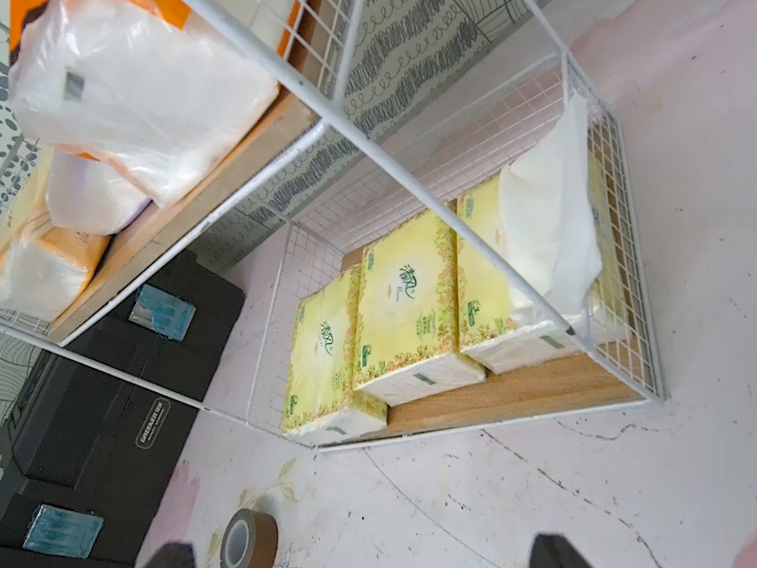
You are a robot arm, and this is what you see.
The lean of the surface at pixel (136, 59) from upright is 2°.
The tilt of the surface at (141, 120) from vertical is 15°.
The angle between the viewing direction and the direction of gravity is 55°.
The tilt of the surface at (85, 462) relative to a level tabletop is 87°.
